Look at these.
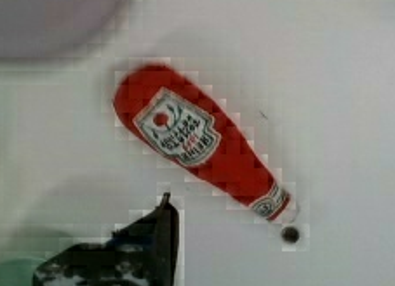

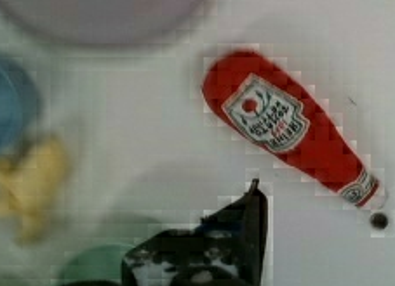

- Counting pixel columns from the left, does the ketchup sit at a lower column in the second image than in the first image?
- No.
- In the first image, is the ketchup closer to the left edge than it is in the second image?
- Yes.
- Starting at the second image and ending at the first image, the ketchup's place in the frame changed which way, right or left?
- Left.
